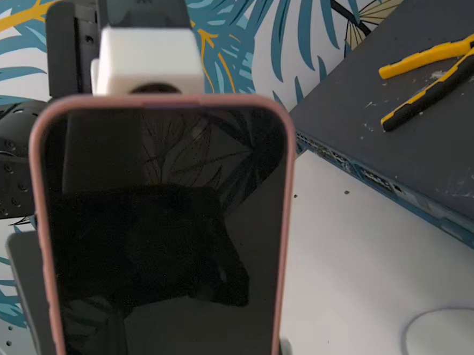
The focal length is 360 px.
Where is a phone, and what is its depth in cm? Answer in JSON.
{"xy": [162, 175], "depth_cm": 10.0}
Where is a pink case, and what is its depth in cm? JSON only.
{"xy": [177, 101], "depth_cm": 9.4}
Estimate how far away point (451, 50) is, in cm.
43.1
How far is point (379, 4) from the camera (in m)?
0.628
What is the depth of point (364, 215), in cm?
44.2
